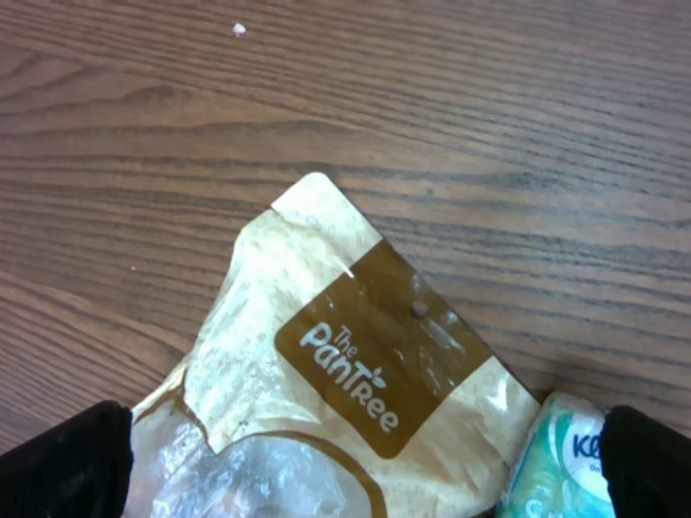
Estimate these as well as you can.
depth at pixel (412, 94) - 20 centimetres
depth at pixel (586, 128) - 18 centimetres
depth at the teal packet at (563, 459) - 17 centimetres
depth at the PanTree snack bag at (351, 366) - 19 centimetres
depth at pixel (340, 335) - 19 centimetres
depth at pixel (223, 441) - 19 centimetres
